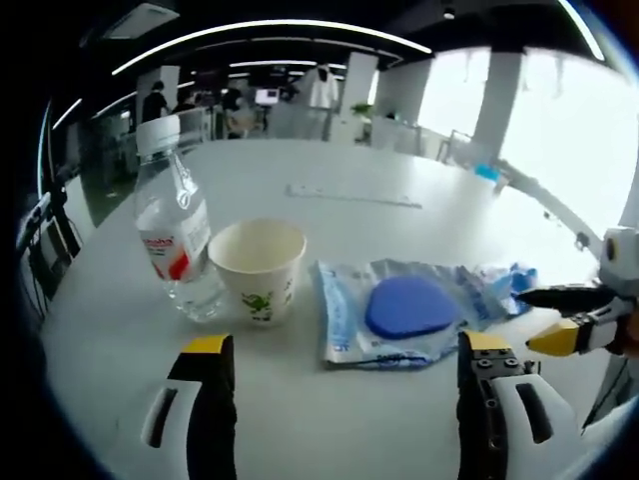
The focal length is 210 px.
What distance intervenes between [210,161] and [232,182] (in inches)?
9.12

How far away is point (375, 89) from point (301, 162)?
604.9cm

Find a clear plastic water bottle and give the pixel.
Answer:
(178, 235)

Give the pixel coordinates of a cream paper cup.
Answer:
(259, 269)

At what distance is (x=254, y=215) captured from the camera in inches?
12.67

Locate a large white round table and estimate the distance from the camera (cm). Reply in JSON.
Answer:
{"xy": [399, 160], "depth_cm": 80.1}

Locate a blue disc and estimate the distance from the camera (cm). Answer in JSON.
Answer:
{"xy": [394, 312], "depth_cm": 19.8}

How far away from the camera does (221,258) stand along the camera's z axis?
0.478 feet

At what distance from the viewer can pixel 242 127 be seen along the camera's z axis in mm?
2310

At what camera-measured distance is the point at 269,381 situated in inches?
5.44

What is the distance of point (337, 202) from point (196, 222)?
300 mm

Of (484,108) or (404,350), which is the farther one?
(484,108)

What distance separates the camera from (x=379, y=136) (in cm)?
134.0

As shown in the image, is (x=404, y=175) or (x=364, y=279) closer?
(x=364, y=279)

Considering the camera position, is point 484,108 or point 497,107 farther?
point 484,108

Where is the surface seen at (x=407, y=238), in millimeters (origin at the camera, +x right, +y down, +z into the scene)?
(111, -11, 332)

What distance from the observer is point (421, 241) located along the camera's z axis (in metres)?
0.332

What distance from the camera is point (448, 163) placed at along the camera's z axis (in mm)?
1474

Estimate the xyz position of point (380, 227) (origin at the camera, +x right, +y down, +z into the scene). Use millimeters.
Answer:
(69, -30, 347)

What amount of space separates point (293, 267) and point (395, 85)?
5.912 metres

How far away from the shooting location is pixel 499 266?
0.310 m
